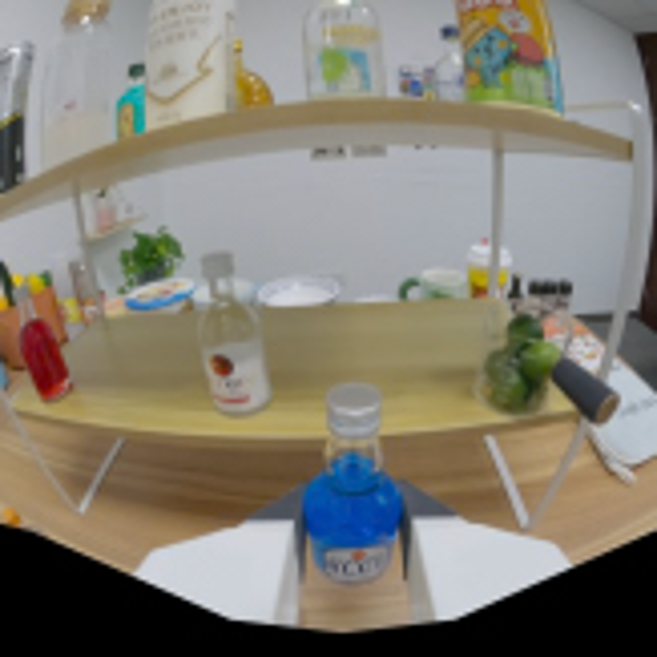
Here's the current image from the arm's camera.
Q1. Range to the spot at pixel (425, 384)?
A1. approx. 9.1 in

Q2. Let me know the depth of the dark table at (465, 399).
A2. not in view

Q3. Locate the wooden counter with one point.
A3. (433, 473)

